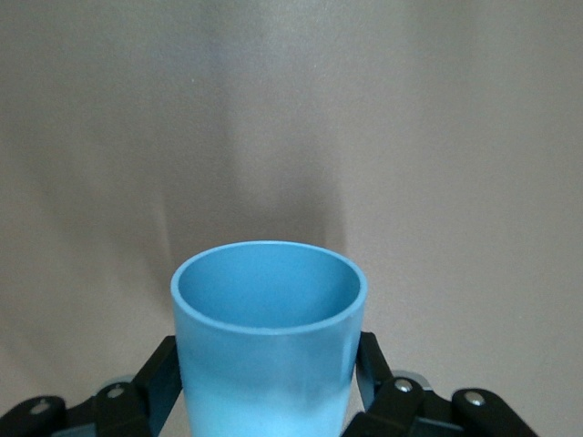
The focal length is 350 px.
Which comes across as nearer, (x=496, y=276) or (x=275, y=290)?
(x=275, y=290)

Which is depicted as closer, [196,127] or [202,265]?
[202,265]

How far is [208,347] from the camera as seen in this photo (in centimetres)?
11.3

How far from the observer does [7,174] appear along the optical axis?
168mm

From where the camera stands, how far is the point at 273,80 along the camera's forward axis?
0.582 feet

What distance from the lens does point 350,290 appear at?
0.15 meters

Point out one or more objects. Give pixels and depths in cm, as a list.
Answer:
- cup (268, 318): 17.5 cm

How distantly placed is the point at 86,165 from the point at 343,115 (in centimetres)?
13.2

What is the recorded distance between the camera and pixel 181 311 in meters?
0.12

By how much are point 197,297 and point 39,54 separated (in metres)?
0.14

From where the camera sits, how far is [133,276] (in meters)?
0.18

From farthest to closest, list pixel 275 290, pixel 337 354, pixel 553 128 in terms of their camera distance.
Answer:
pixel 553 128
pixel 275 290
pixel 337 354

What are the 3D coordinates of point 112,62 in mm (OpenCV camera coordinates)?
(-88, -77, 170)

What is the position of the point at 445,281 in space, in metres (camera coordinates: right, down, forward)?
(0.087, 0.035, 0.201)

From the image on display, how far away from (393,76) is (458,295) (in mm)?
128

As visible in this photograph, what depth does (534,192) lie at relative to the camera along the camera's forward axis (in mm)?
201

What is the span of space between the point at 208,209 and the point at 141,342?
0.260 ft

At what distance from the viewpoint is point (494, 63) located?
7.45 inches
